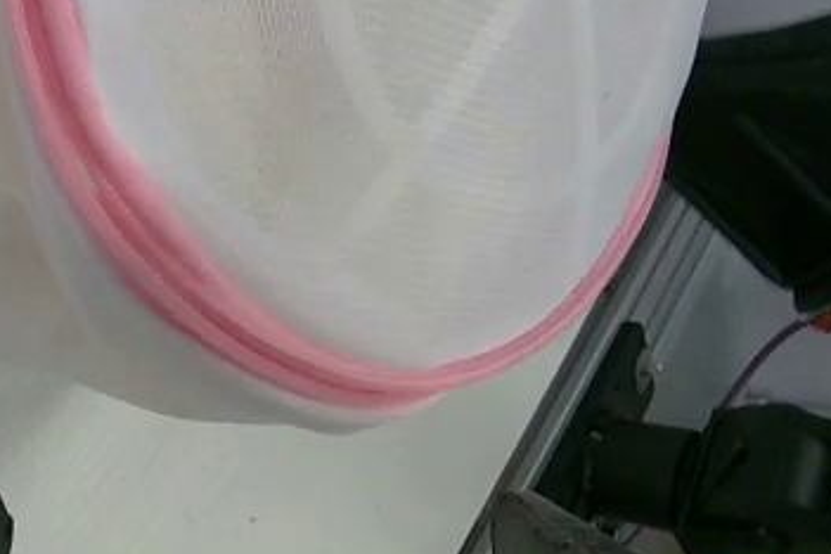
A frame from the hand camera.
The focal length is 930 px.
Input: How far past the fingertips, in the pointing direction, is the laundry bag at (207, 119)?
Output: about 0.5 inches
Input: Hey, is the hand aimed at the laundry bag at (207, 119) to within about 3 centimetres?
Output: no
